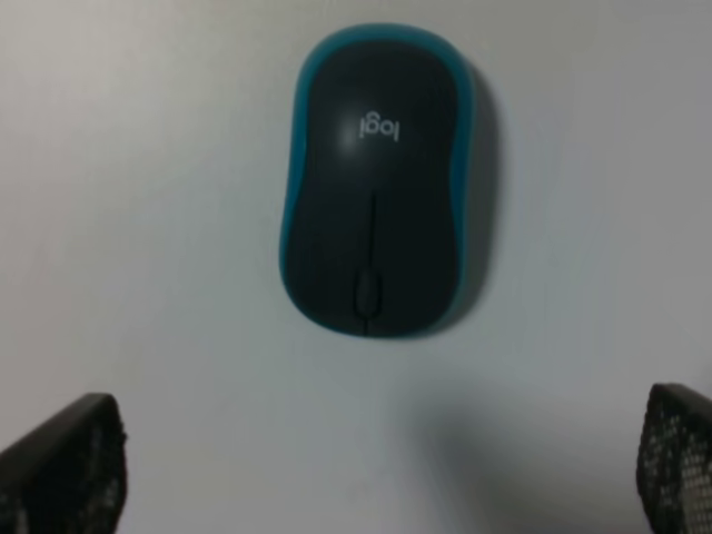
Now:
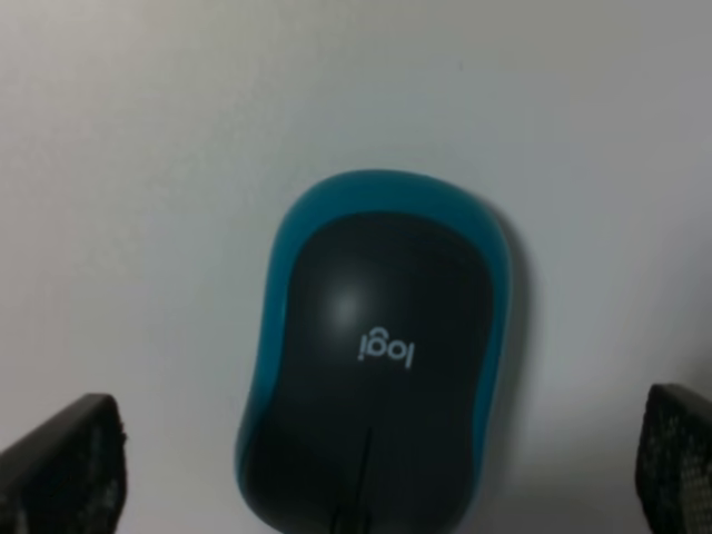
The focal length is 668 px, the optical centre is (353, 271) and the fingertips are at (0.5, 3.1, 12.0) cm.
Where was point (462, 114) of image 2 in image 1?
out of view
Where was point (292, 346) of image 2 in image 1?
[312, 142]
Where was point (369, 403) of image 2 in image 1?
[370, 172]
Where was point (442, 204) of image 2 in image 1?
[415, 34]
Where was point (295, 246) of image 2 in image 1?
[309, 74]
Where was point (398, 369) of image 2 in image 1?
[389, 142]
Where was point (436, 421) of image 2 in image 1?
[421, 182]
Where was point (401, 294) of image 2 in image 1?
[386, 87]
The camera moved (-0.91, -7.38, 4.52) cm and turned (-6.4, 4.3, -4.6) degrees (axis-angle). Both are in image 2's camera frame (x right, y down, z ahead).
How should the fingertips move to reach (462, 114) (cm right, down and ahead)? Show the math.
Same point in image 1: out of view, so can't triangulate
Depth ≈ 15.8 cm
Right of the camera = (x - centre x) × depth / focal length = (462 - 353) × 15.8 / 668 = 2.6 cm
Down from the camera = (y - centre y) × depth / focal length = (114 - 271) × 15.8 / 668 = -3.7 cm
Offset = (right, down, depth) - fingertips = (2.6, -3.7, 15.8) - (0.5, 3.1, 12.0) = (2.1, -6.8, 3.8) cm
Between the fingers? no
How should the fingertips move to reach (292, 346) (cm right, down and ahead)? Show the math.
Same point in image 1: (312, 142)
Lens distortion: small
Without the rotation = (312, 142) rotated by (6.4, -4.3, 4.6) degrees = (273, 56)
Parallax in y = 56 - 346 = -290 px
Pixels from centre = 56 - 271 = -215 px
Depth = (focal length × move down - pixels from centre × move ahead) / parallax = (668 × (-7.38) - (-215) × 4.52) / (-290) = (-4929.84 - (-971.8)) / (-290) = -3958.04 / (-290) = 13.6 cm
Right of the camera = (x - centre x) × depth / focal length = (292 - 353) × 13.6 / 668 = -1.2 cm
Down from the camera = (y - centre y) × depth / focal length = (346 - 271) × 13.6 / 668 = 1.5 cm
Offset = (right, down, depth) - fingertips = (-1.2, 1.5, 13.6) - (0.5, 3.1, 12.0) = (-1.7, -1.6, 1.6) cm
Between the fingers? no
